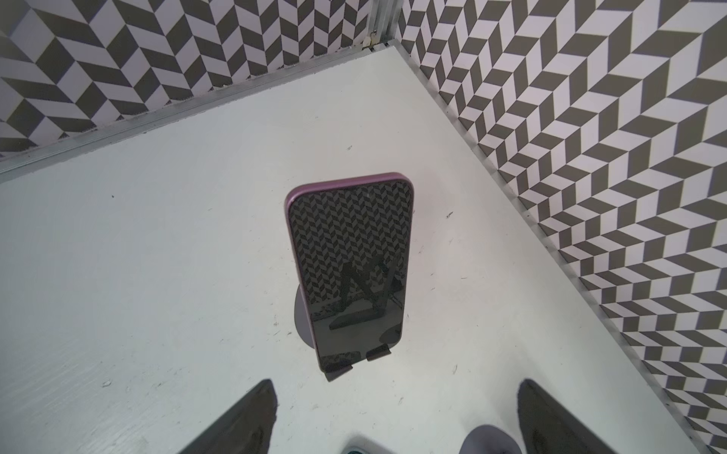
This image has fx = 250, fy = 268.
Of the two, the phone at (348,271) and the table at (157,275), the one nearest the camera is the phone.
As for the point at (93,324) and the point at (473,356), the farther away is the point at (473,356).
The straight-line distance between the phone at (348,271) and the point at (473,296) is 0.211 m.
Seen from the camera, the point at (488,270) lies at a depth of 0.337 m.
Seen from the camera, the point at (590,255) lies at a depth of 0.363 m.
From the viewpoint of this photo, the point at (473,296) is 0.319 m away.
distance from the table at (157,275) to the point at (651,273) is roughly 0.541 m
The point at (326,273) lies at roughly 0.151 m from the camera.
